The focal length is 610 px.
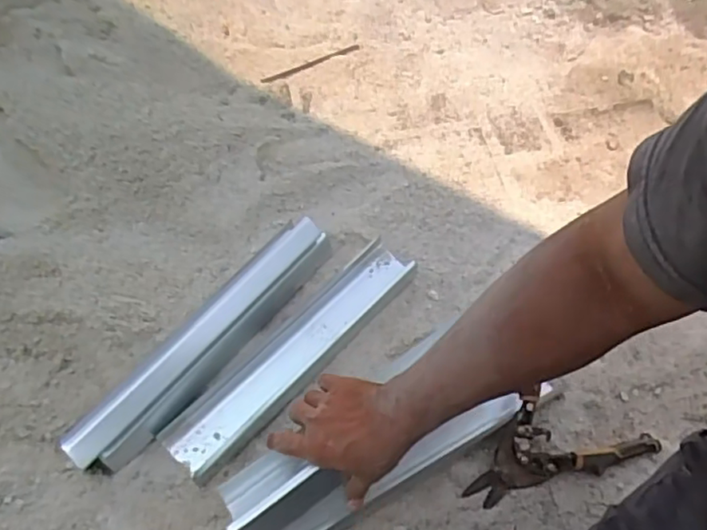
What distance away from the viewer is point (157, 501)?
668 mm

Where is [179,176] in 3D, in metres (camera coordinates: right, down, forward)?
(-0.270, -0.137, 0.954)

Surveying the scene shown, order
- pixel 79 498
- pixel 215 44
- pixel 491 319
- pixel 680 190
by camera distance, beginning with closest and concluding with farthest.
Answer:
pixel 680 190, pixel 491 319, pixel 79 498, pixel 215 44

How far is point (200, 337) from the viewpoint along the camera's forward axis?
753mm

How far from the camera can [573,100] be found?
3.667ft

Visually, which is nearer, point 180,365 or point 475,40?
point 180,365

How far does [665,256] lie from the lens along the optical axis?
0.30 m

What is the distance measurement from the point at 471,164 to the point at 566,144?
177mm

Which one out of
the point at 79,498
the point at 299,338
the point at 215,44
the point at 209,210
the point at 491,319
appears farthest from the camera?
the point at 215,44

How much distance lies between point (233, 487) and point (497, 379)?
0.33m

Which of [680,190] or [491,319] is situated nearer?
[680,190]

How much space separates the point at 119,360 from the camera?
2.513ft

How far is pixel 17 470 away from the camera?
65.7 centimetres

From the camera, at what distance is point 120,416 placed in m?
0.68

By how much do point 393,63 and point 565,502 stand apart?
805mm

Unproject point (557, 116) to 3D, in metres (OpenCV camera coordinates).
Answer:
(0.364, -0.264, 1.094)

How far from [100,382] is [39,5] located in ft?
2.39

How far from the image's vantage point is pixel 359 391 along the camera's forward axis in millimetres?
585

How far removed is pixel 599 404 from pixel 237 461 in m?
0.46

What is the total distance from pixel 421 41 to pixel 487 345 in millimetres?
912

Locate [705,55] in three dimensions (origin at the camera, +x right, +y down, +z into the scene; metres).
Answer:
(0.668, -0.398, 1.166)

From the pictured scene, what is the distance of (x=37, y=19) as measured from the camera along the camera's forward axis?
1.08 meters

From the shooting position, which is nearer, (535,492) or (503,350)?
(503,350)
